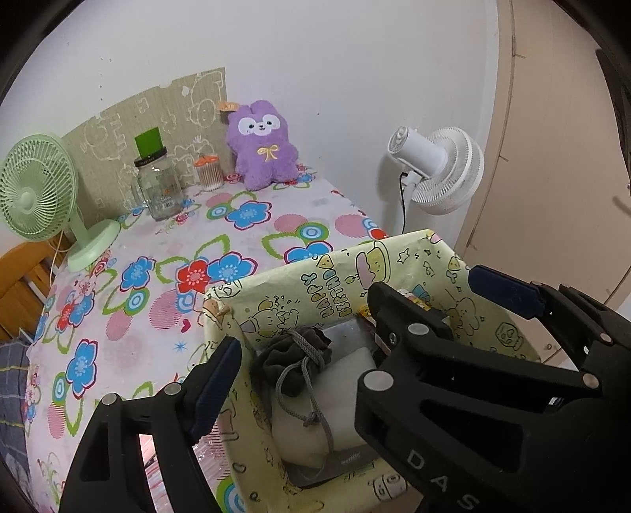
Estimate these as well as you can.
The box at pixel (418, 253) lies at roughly 20.5 cm from the camera.
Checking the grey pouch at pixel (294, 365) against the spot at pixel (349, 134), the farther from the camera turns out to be the spot at pixel (349, 134).
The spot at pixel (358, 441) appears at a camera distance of 13.3 cm.
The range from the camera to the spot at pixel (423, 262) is 20.8 cm.
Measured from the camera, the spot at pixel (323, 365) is 17.7 cm away.
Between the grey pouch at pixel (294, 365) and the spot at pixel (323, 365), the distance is 2.7 cm.
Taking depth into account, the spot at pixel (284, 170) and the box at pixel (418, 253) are 36.1 cm apart.
